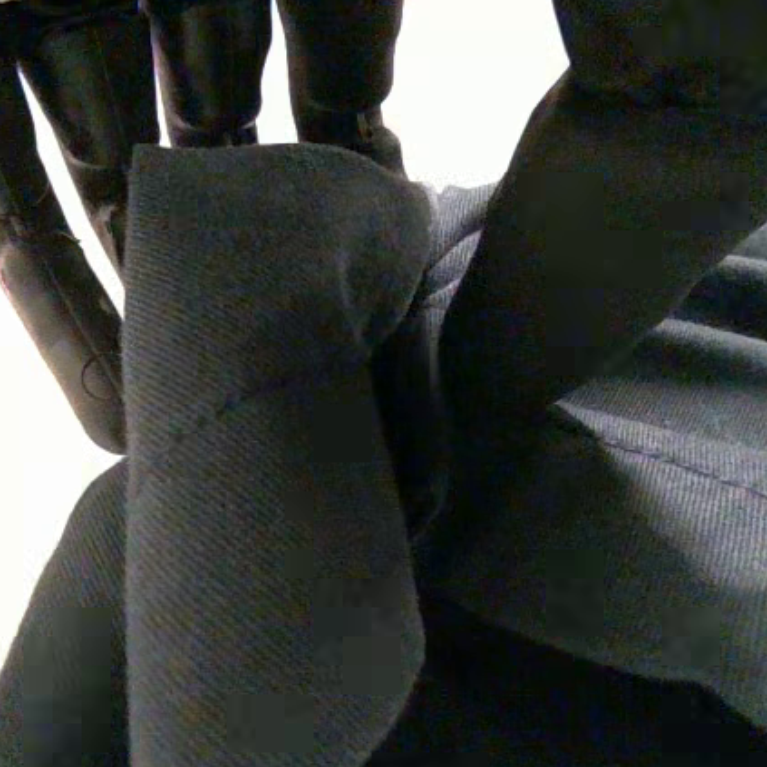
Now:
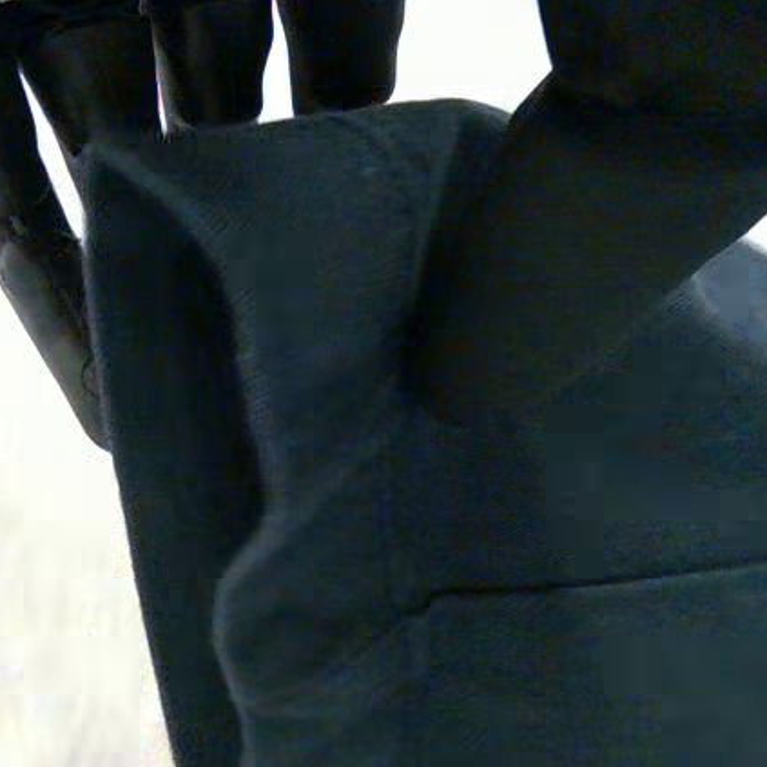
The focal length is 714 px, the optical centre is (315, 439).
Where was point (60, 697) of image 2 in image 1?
out of view
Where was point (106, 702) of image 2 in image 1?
out of view
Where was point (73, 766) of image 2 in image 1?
out of view
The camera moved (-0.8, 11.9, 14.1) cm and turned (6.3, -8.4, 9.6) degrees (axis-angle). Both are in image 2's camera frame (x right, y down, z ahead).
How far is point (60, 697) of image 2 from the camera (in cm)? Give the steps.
In image 1: out of view, so can't triangulate
Depth ~ 53.6 cm
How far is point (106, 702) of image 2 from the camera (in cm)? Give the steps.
In image 1: out of view, so can't triangulate
Depth ~ 53.7 cm
